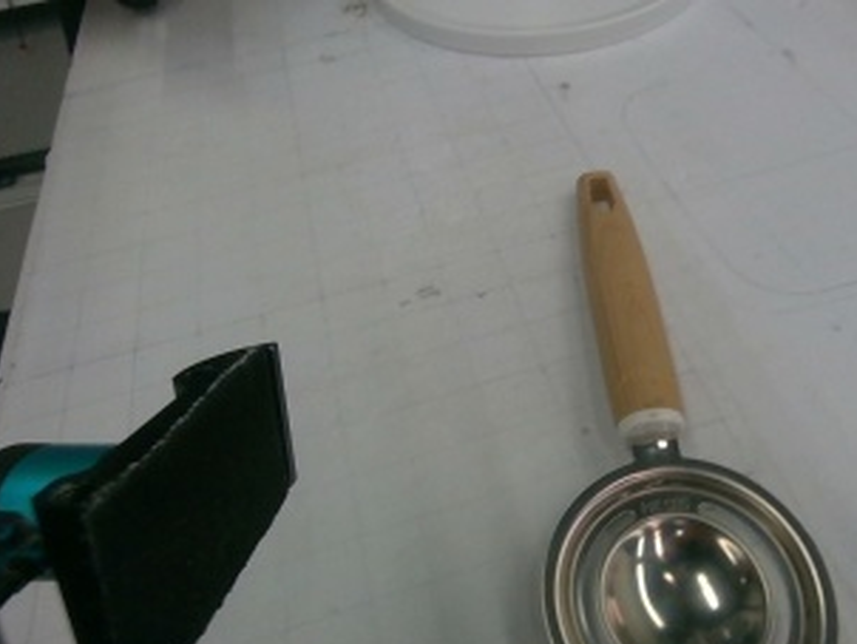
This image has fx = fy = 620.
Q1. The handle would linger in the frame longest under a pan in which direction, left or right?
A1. right

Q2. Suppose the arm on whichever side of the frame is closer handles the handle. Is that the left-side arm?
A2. no

